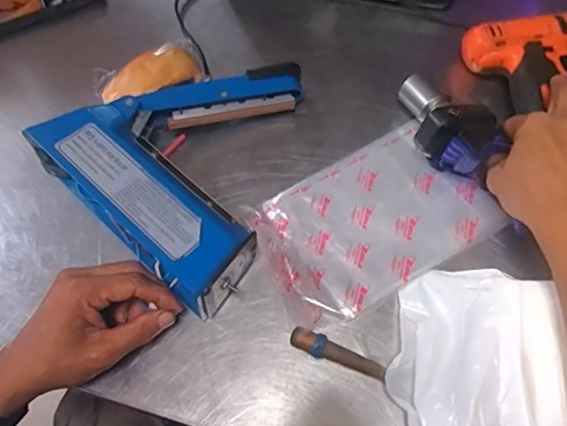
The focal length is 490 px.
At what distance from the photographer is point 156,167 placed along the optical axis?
1.404 ft

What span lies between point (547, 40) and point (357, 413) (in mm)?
395

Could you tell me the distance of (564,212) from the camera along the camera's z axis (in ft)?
1.138

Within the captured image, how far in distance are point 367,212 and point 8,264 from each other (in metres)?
0.348

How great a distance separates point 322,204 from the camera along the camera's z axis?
18.04 inches

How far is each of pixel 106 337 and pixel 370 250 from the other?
230 mm

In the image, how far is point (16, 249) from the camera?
467 mm

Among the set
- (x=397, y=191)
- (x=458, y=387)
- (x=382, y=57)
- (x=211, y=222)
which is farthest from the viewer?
(x=382, y=57)

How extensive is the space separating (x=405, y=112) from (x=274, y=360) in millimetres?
286

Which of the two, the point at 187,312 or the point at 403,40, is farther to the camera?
the point at 403,40

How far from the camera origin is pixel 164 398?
39.9 cm

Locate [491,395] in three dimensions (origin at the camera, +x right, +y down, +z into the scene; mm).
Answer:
(142, 125, 340)

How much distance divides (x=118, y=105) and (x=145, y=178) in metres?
0.095

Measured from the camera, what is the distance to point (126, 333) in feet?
1.246

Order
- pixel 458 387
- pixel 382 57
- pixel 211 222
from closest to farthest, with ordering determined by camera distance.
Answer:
pixel 458 387
pixel 211 222
pixel 382 57

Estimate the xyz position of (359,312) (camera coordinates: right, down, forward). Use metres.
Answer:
(0.064, 0.084, 0.416)

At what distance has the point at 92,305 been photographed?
1.202 ft

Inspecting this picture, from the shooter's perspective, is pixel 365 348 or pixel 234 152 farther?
pixel 234 152

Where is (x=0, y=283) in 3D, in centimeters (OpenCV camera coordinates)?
(-26.7, 6.7, 45.3)

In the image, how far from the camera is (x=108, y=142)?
0.425 meters

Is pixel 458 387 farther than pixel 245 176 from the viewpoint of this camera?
No

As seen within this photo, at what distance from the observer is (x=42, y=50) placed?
0.590 meters

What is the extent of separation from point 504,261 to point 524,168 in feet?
0.324
